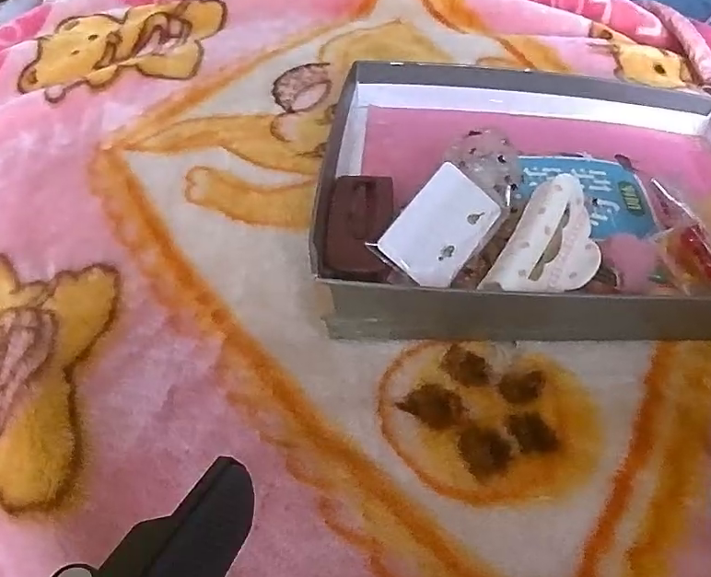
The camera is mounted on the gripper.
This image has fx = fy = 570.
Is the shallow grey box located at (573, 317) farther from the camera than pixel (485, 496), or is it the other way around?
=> shallow grey box located at (573, 317)
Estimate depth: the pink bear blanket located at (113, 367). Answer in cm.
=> 26
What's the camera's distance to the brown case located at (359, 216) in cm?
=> 30
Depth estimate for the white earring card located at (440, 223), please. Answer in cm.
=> 28
